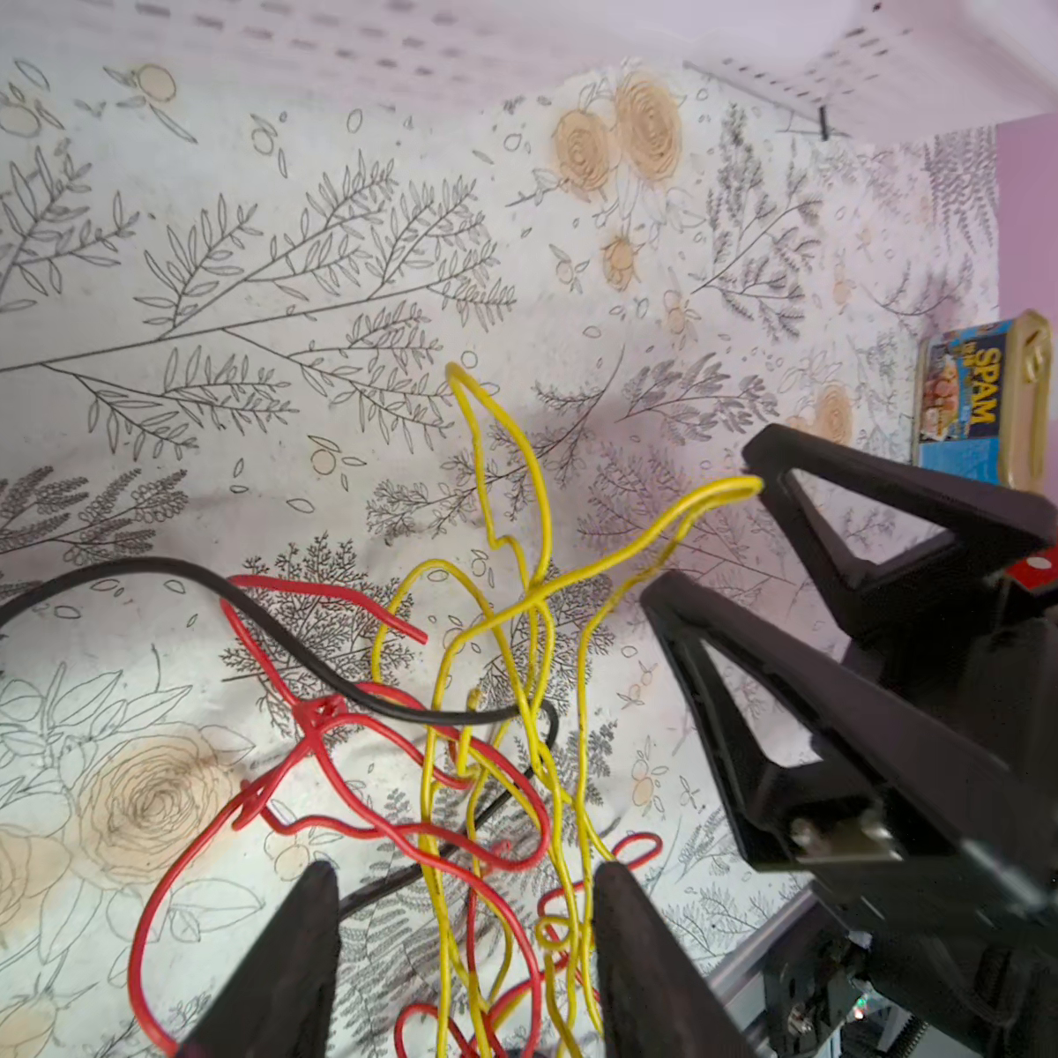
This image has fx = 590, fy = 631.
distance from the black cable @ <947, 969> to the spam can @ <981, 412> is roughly 29.2 cm
